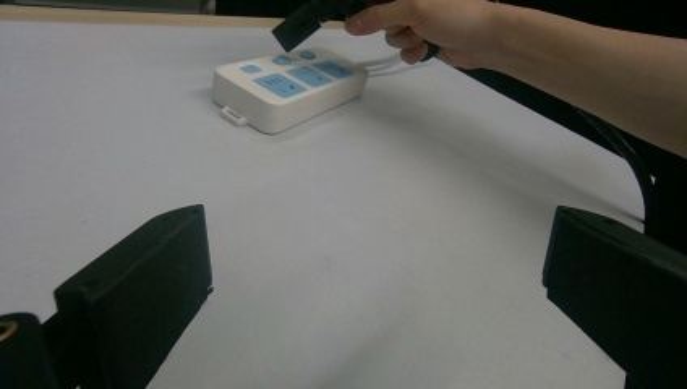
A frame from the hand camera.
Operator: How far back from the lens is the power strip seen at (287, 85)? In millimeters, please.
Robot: 298
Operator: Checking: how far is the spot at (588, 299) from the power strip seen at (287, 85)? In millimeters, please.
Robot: 270
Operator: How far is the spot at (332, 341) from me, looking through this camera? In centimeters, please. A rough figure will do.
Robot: 17
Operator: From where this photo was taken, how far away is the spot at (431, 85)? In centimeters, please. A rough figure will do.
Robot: 50
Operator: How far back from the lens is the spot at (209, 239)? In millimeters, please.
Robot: 194
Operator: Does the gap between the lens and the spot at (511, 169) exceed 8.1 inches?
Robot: yes
